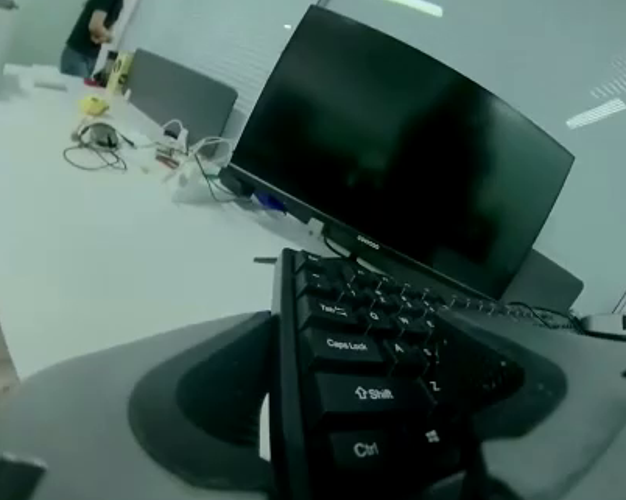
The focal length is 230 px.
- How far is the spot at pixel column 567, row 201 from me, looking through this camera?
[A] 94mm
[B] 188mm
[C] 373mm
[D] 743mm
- C
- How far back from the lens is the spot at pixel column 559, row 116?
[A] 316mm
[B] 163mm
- A
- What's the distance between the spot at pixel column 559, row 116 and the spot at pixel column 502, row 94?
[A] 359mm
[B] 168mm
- B
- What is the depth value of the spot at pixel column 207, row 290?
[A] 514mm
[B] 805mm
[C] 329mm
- C
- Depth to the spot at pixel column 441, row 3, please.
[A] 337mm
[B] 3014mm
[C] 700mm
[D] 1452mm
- A
